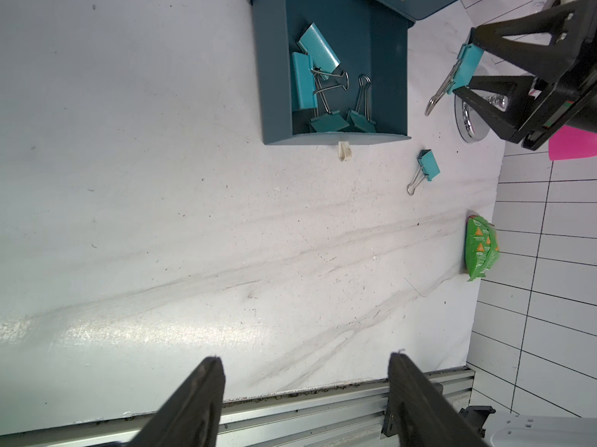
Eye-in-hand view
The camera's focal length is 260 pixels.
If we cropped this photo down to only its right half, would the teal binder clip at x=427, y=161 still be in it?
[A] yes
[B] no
A
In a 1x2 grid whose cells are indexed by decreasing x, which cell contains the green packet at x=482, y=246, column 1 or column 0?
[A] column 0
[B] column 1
A
